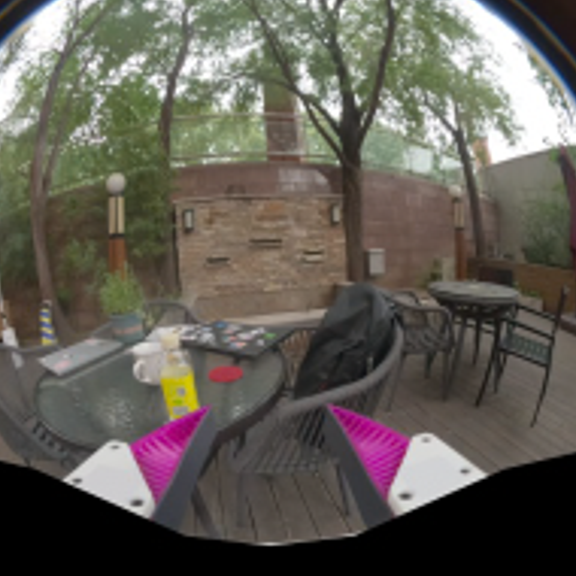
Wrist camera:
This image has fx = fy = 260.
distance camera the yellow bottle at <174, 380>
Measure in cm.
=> approx. 40.5 cm
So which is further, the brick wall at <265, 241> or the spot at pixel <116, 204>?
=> the brick wall at <265, 241>
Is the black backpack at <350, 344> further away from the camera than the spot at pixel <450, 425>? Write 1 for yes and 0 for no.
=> 0
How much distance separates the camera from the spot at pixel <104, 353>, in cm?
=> approx. 71.4 cm
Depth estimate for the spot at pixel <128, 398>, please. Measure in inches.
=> approx. 19.2 in
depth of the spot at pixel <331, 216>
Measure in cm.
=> approx. 415.2 cm
